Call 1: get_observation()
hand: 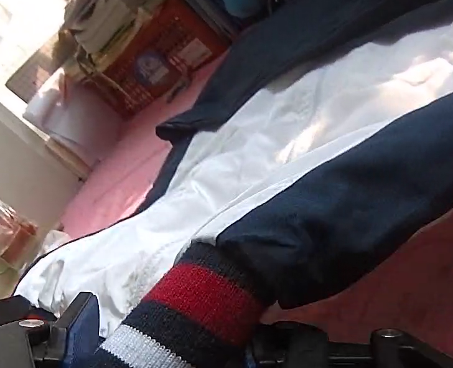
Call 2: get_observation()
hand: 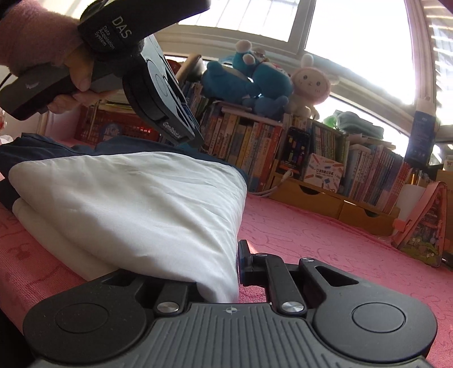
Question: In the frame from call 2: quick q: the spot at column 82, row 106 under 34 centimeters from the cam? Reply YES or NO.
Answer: NO

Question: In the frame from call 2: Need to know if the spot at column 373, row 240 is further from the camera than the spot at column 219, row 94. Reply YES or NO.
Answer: NO

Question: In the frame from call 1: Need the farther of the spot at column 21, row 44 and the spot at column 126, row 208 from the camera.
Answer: The spot at column 21, row 44 is the farther one.

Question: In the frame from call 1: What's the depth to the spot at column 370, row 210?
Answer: The depth is 11.9 centimeters.

